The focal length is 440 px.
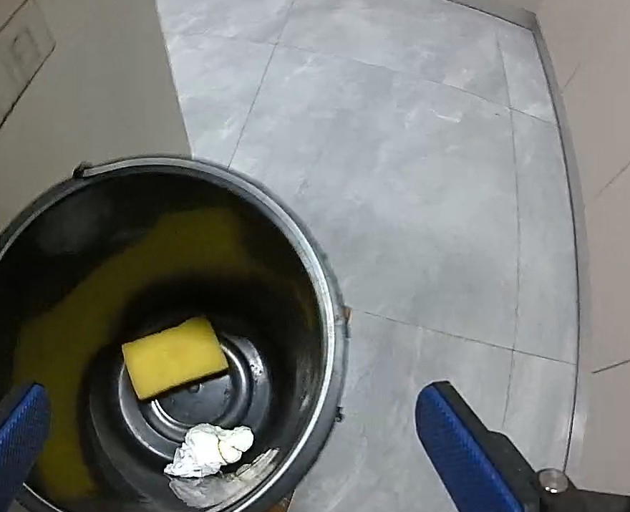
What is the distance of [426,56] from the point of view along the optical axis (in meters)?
1.31

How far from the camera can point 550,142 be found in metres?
1.23

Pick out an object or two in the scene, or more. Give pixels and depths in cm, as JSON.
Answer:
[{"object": "grey tiled floor", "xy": [369, 138], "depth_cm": 114.4}]

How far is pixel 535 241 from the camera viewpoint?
107.9 centimetres

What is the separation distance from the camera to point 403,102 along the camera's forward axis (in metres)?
1.21

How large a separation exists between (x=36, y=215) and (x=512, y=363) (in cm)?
99.9

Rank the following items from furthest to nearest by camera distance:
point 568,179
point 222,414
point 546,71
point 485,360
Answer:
point 546,71 > point 568,179 > point 485,360 > point 222,414

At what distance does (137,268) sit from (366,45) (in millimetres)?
1213

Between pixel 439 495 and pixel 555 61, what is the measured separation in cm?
136.0

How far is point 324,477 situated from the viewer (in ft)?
2.65

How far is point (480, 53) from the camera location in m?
1.36

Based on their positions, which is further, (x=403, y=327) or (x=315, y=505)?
(x=403, y=327)

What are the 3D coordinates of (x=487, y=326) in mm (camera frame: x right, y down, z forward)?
(414, 161, 973)

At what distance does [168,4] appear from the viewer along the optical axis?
132.6cm

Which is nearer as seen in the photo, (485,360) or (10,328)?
(10,328)

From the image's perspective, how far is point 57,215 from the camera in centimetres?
26.2

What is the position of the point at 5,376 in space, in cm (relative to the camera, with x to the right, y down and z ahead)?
(-21.0, 8.5, 23.9)

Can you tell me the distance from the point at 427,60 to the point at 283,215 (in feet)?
4.17
